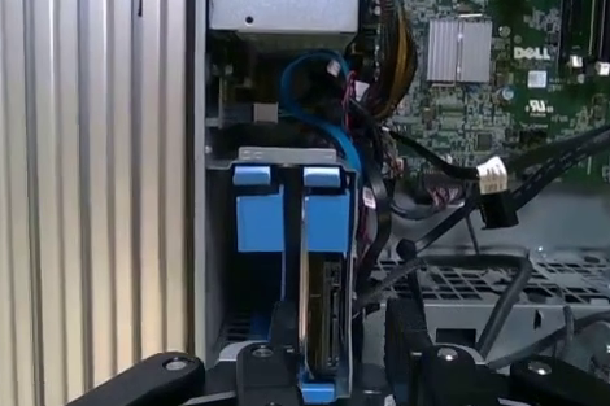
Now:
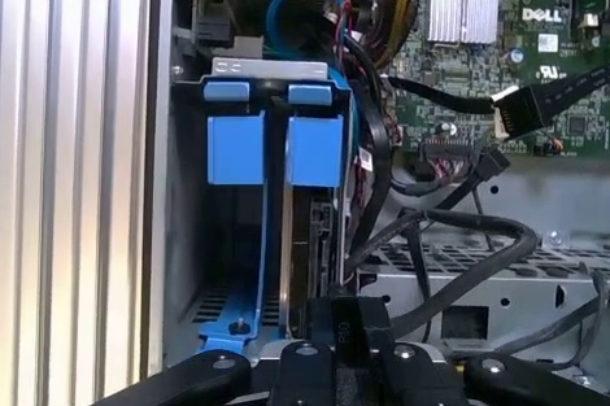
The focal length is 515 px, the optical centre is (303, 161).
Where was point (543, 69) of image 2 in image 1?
[532, 103]
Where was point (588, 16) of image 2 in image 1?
[573, 58]
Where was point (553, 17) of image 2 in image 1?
[542, 55]
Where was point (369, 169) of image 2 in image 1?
[372, 206]
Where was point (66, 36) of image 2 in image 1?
[94, 78]
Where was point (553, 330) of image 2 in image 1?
[530, 350]
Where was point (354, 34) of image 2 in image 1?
[359, 87]
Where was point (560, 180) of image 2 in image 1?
[546, 201]
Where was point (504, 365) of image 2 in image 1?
on the gripper
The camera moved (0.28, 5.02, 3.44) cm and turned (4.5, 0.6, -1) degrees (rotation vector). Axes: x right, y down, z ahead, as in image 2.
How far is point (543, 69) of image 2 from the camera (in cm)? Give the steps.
In image 1: (532, 103)
Lens distortion: small
Corrected for the turn = (532, 103) rotated by (-4.5, -0.6, 1) degrees = (525, 148)
Parallax in y = 148 − 69 = 79 px
Pixels from centre = 148 − 161 = -13 px
Depth = (focal length × move down − pixels from centre × move ahead) / parallax = (515 × 5.02 − (-13) × 3.44) / 79 = (2585.3 − (-44.72)) / 79 = 2630.02 / 79 = 33.3 cm
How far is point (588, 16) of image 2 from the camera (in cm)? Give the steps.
In image 1: (573, 58)
Lens distortion: small
Corrected for the turn = (573, 58) rotated by (-4.5, -0.6, 1) degrees = (564, 105)
Parallax in y = 105 − 16 = 89 px
Pixels from centre = 105 − 161 = -56 px
Depth = (focal length × move down − pixels from centre × move ahead) / parallax = (515 × 5.02 − (-56) × 3.44) / 89 = (2585.3 − (-192.64)) / 89 = 2777.94 / 89 = 31.2 cm
